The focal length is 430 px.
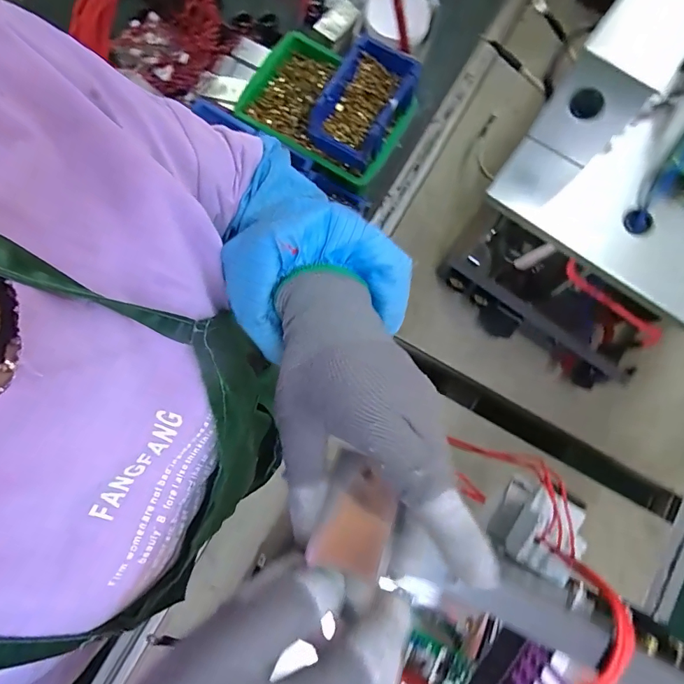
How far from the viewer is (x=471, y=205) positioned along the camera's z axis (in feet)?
2.43

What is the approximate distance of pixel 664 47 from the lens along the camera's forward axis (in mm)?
411

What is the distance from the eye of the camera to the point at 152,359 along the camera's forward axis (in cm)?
23.6

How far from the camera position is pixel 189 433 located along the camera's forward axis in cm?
25.4

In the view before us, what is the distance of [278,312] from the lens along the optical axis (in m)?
0.27

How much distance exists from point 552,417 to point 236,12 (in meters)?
0.89

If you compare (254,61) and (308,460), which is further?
(254,61)

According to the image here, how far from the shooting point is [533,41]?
882 mm

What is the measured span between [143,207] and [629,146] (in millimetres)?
617

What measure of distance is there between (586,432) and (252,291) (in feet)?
2.06

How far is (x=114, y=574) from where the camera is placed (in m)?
0.23

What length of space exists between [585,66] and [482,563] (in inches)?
16.43

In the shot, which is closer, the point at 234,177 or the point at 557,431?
the point at 234,177

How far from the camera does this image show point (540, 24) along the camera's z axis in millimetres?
845

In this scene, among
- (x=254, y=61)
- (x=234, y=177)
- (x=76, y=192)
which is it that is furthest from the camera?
(x=254, y=61)

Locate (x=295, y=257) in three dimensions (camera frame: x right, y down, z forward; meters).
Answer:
(-0.027, -0.049, 0.251)

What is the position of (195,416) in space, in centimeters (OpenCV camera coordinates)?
(-8.8, 4.5, 25.7)

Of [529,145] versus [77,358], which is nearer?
[77,358]

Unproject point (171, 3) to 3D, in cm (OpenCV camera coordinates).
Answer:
(-28.9, -57.3, 73.3)

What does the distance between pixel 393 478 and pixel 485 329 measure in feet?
1.89

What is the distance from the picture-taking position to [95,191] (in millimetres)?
207

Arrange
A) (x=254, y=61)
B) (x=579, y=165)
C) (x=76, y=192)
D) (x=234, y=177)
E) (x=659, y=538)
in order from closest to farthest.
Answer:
(x=76, y=192) → (x=234, y=177) → (x=579, y=165) → (x=659, y=538) → (x=254, y=61)

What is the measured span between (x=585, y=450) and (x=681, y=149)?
0.43m
